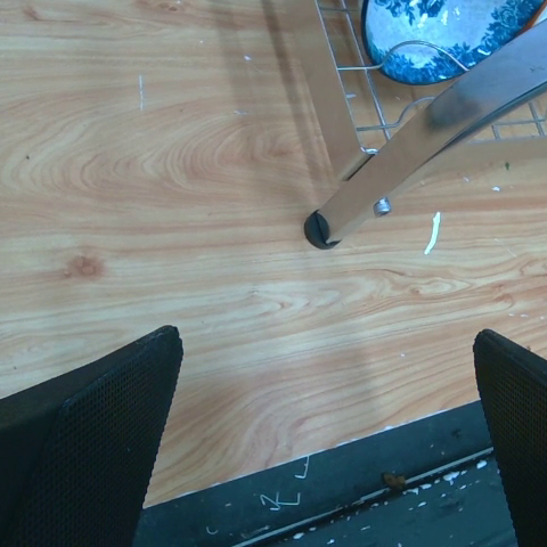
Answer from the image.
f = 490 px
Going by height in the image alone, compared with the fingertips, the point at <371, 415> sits lower.
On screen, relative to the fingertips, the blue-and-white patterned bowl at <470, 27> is higher.
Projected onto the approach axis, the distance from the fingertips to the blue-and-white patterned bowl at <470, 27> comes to 23 cm.
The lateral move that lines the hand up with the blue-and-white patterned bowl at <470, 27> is 8 cm to the right.
